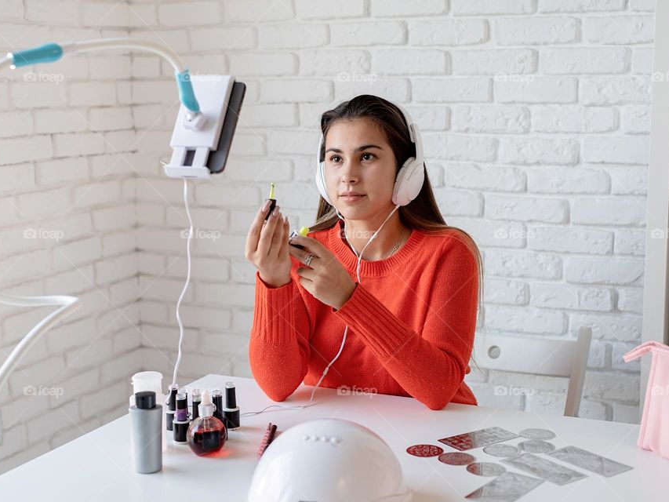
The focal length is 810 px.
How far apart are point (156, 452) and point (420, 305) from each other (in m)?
0.67

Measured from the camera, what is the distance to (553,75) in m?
2.04

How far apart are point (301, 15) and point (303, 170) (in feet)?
1.45

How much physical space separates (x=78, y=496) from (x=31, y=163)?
126 cm

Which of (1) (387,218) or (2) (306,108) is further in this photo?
(2) (306,108)

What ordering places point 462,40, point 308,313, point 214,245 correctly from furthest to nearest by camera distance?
point 214,245
point 462,40
point 308,313

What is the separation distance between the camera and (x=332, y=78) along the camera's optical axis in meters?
2.30

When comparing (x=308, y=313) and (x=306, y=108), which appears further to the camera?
(x=306, y=108)

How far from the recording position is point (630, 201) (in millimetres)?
1999

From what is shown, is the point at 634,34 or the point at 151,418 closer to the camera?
the point at 151,418

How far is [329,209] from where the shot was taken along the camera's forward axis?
188cm

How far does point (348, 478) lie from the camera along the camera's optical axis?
1.03 metres

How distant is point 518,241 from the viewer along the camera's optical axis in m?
2.14

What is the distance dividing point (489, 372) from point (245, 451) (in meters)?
1.10

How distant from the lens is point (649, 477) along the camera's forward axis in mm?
1185

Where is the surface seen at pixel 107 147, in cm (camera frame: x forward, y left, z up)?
(247, 70, 32)

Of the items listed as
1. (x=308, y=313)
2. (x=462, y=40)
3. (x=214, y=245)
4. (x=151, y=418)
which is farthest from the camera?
(x=214, y=245)

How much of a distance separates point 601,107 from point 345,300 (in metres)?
0.94

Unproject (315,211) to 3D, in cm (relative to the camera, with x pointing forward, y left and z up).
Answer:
(235, 5, 12)

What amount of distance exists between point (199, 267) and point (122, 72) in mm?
651

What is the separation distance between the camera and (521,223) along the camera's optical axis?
2.13 meters

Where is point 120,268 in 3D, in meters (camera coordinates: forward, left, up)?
(2.57, 0.68, -0.06)

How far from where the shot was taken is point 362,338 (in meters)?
1.51
